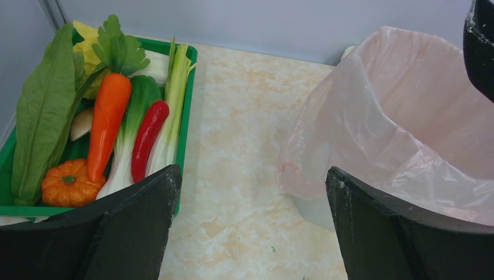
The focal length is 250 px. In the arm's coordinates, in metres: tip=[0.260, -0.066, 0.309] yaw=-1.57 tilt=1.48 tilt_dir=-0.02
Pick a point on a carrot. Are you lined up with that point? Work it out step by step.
Carrot: pixel (115, 87)
Going straight down, the gripper lands at: (207, 259)
Gap right in the image ≈ -0.172 m
Gap up in the image ≈ 0.219 m
Image right, in the arm's axes = (cos(yaw), sin(yaw)) = (cos(-1.57), sin(-1.57)) = (0.001, -1.000)
Image up, in the arm's axes = (-sin(yaw), cos(yaw)) = (1.000, 0.001)
Move = gap right · image right + gap up · image up = -0.172 · (0.001, -1.000) + 0.219 · (1.000, 0.001) = (0.219, 0.172) m
Target = tip + move = (0.260, -0.066) + (0.219, 0.172) = (0.479, 0.106) m
Distance to move = √(0.219² + 0.172²) = 0.278 m
Lined up (within 0.02 m)? 0.278 ≥ 0.02, so no
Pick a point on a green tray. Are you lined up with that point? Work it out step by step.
Green tray: pixel (76, 150)
Going straight down, the gripper lands at: (207, 259)
Gap right in the image ≈ -0.230 m
Gap up in the image ≈ 0.151 m
Image right, in the arm's axes = (cos(yaw), sin(yaw)) = (cos(-1.57), sin(-1.57)) = (0.001, -1.000)
Image up, in the arm's axes = (-sin(yaw), cos(yaw)) = (1.000, 0.001)
Move = gap right · image right + gap up · image up = -0.230 · (0.001, -1.000) + 0.151 · (1.000, 0.001) = (0.151, 0.230) m
Target = tip + move = (0.260, -0.066) + (0.151, 0.230) = (0.411, 0.164) m
Distance to move = √(0.151² + 0.230²) = 0.275 m
Lined up (within 0.02 m)? 0.275 ≥ 0.02, so no
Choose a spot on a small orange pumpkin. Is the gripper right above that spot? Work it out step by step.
Small orange pumpkin: pixel (69, 191)
Going straight down, the gripper lands at: (207, 259)
Gap right in the image ≈ -0.197 m
Gap up in the image ≈ 0.067 m
Image right, in the arm's axes = (cos(yaw), sin(yaw)) = (cos(-1.57), sin(-1.57)) = (0.001, -1.000)
Image up, in the arm's axes = (-sin(yaw), cos(yaw)) = (1.000, 0.001)
Move = gap right · image right + gap up · image up = -0.197 · (0.001, -1.000) + 0.067 · (1.000, 0.001) = (0.067, 0.197) m
Target = tip + move = (0.260, -0.066) + (0.067, 0.197) = (0.327, 0.131) m
Distance to move = √(0.067² + 0.197²) = 0.208 m
Lined up (within 0.02 m)? 0.208 ≥ 0.02, so no
